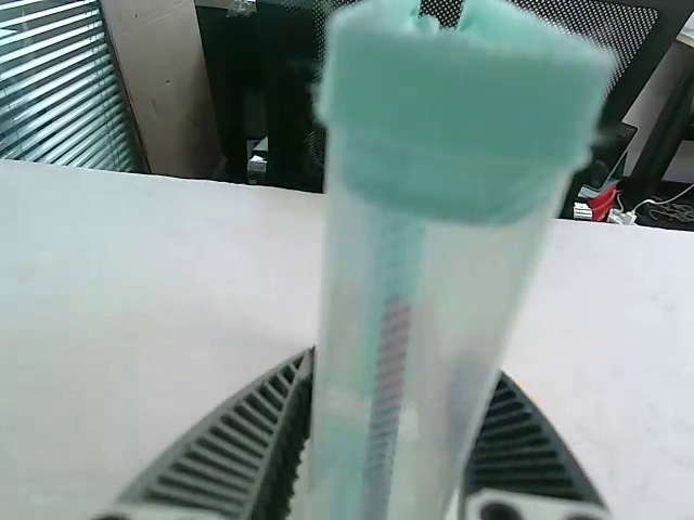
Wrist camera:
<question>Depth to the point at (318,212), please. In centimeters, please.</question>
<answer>~43.7 cm</answer>
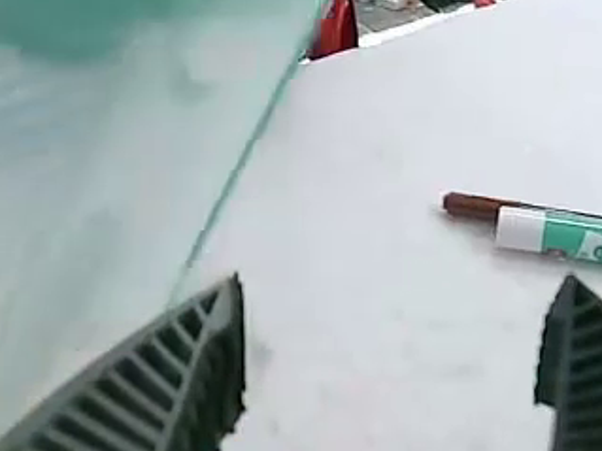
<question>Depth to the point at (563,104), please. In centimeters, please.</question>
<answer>~46.2 cm</answer>
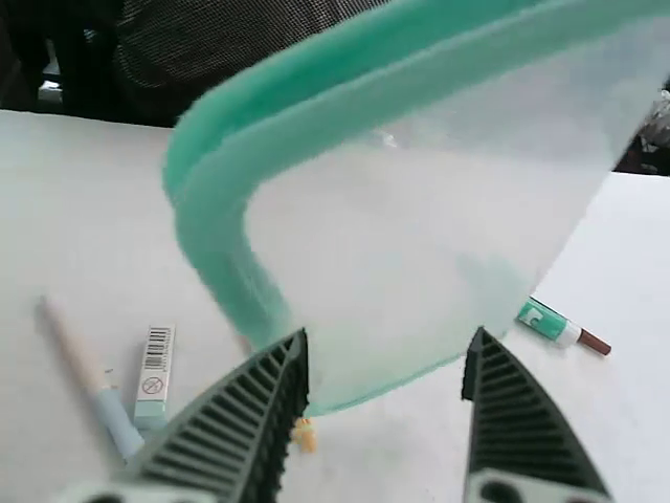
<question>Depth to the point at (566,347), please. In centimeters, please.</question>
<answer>~33.8 cm</answer>
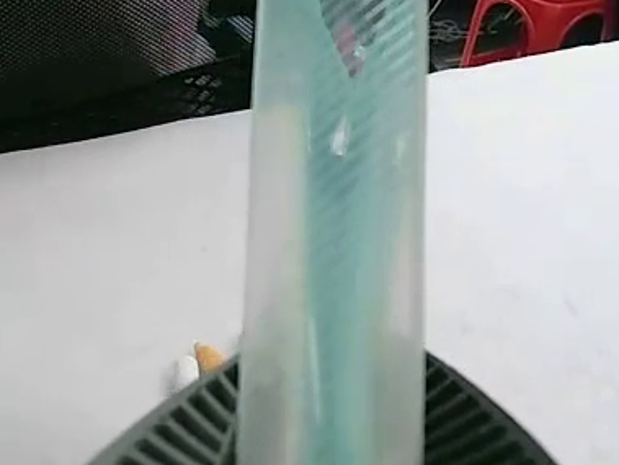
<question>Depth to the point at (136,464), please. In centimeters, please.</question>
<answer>~13.2 cm</answer>
